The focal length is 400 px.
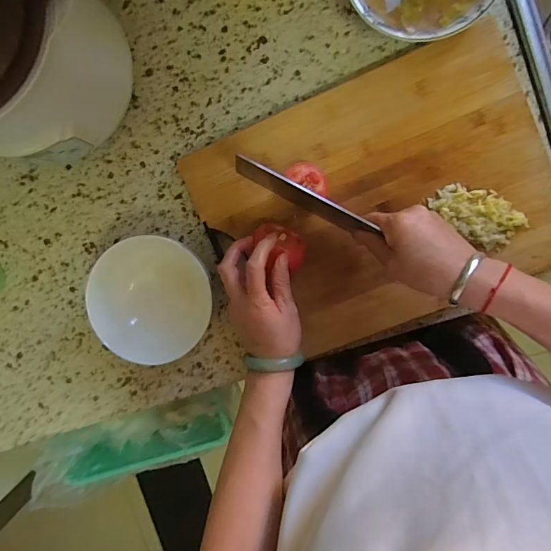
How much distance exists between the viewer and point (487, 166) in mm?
461

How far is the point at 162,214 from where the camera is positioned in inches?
20.09

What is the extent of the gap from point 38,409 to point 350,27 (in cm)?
66.1

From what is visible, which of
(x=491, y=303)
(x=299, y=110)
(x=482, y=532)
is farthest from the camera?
(x=299, y=110)

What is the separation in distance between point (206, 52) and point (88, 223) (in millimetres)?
273

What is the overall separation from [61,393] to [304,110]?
50.7 cm

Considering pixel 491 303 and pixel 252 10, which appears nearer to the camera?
pixel 491 303

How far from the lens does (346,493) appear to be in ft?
0.904

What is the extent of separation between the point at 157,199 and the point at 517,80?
45.0 cm

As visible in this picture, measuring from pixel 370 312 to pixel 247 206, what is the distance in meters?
0.199

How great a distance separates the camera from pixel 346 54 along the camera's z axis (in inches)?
18.58

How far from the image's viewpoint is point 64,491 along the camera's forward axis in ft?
2.022

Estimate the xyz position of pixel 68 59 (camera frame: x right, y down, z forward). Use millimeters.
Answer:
(-250, -261, 443)

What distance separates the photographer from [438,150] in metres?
0.459

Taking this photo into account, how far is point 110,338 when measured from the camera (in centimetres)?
47.6

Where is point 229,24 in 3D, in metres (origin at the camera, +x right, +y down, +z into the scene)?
(-0.059, -0.313, 0.468)

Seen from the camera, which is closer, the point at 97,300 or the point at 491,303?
the point at 491,303

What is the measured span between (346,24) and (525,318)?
0.383 meters

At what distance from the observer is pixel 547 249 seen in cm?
46.5

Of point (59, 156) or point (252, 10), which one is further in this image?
point (252, 10)

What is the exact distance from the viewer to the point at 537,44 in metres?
0.451

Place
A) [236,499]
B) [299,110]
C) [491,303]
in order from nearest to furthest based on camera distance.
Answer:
[491,303]
[236,499]
[299,110]

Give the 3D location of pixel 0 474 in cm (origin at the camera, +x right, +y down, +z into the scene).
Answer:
(-45.7, 32.5, 65.5)
